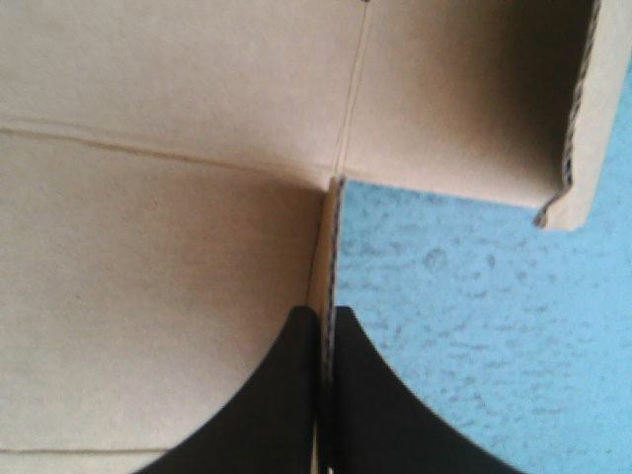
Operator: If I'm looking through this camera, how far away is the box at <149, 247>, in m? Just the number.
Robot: 0.15
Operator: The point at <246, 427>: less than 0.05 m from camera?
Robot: no
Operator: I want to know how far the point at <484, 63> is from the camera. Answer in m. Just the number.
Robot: 0.17
